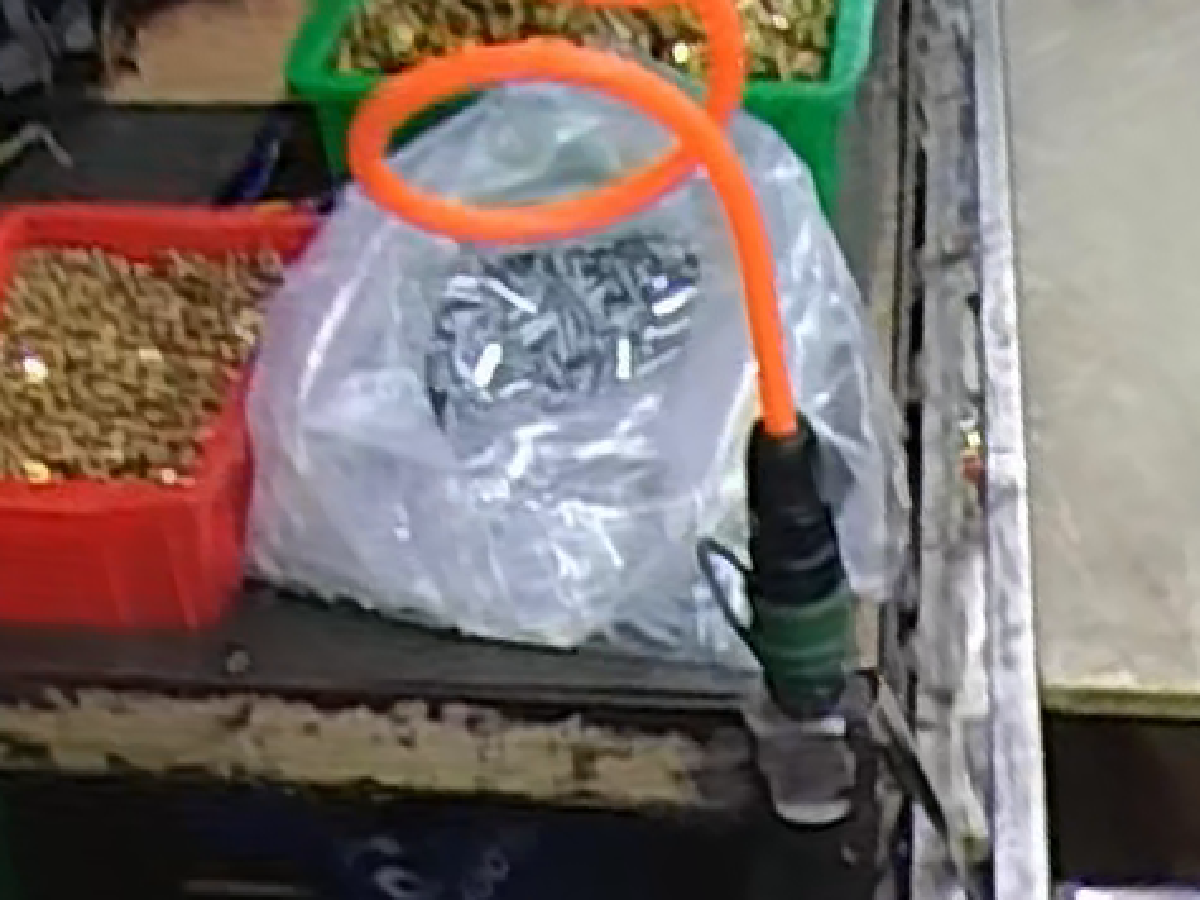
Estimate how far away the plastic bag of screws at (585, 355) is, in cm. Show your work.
Edges: (248, 395), (886, 395)
Real span ≈ 22.4 cm
Span in the image = 886 − 248 = 638 px
Focal length ≈ 1990 px
Depth = focal length × real span ÷ span in the image = 1990 × 22.4 ÷ 638 = 69.9 cm
